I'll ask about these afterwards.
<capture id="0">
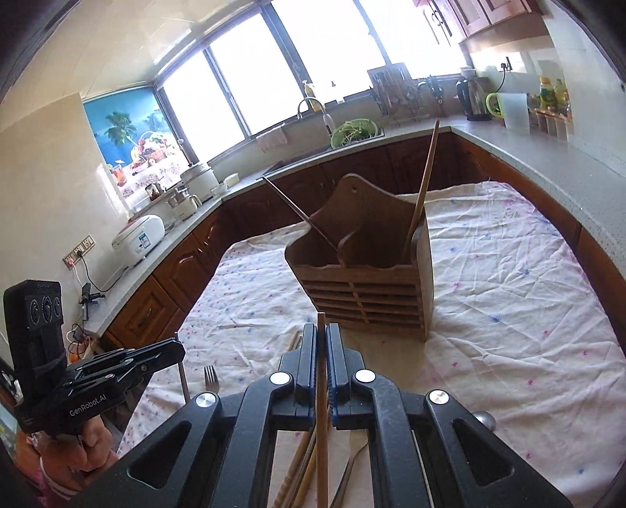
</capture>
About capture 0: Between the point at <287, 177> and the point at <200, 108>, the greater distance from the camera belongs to the point at <200, 108>.
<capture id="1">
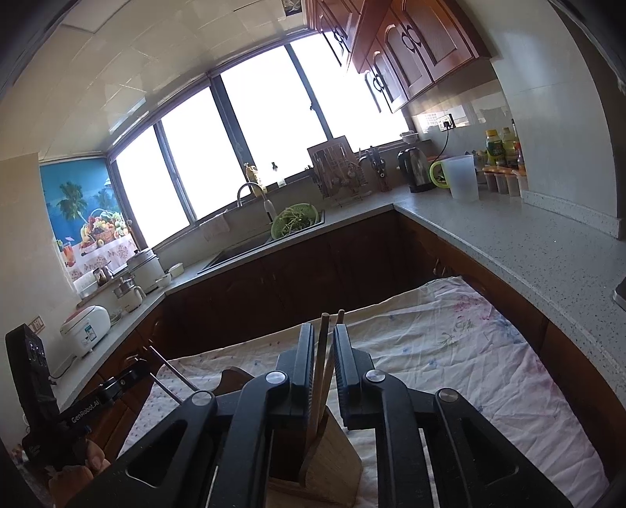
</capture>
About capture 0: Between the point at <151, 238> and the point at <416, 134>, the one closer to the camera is the point at <416, 134>.
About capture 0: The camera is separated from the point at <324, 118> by 139.5 cm.
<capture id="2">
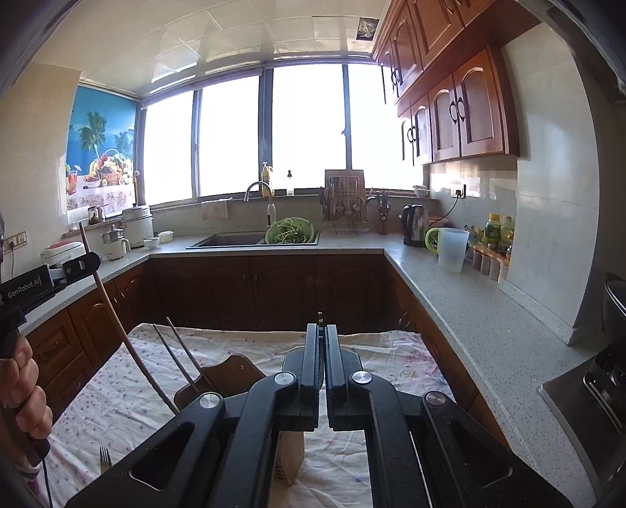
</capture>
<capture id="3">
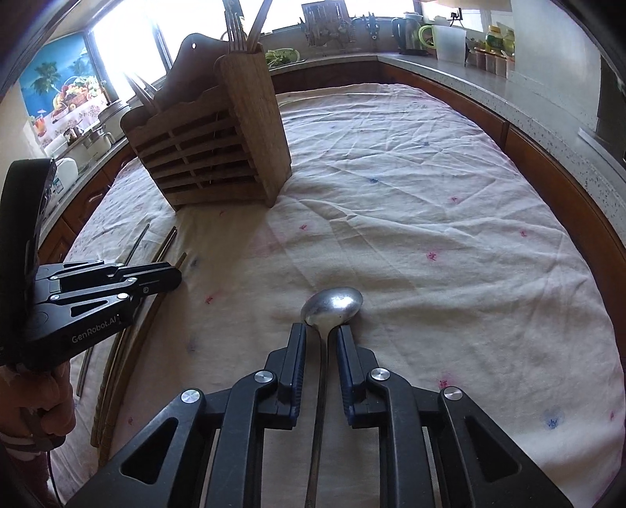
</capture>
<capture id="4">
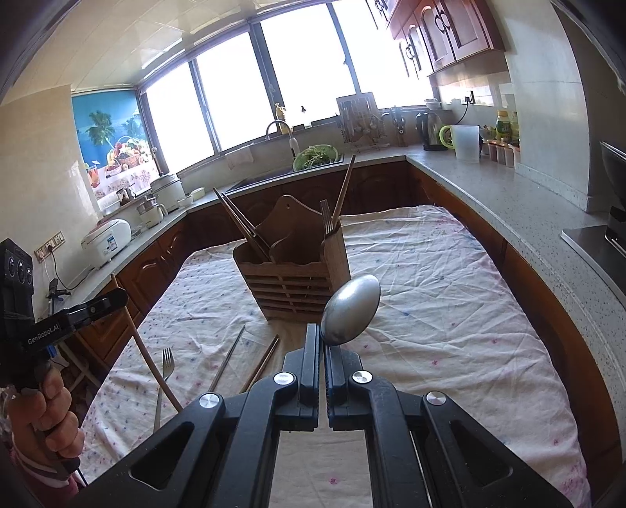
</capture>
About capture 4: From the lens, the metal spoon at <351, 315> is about 9.8 cm away.
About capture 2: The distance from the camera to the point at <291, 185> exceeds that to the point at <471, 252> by 82.3 cm.
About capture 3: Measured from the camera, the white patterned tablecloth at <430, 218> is 16.4 cm away.
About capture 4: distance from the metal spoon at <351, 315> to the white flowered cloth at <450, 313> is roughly 27.8 cm
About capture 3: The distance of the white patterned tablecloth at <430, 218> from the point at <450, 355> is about 10.2 cm.
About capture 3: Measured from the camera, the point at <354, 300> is 12.9 cm away.
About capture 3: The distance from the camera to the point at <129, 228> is 25.9 cm.
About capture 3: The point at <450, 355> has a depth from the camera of 10.6 cm.
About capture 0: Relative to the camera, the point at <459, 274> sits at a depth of 31.1 cm.
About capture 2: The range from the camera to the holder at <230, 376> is 26.2 cm.
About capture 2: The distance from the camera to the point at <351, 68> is 150.7 cm.
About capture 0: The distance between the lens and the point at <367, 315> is 27.6 cm.
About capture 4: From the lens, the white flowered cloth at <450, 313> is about 30.7 cm away.
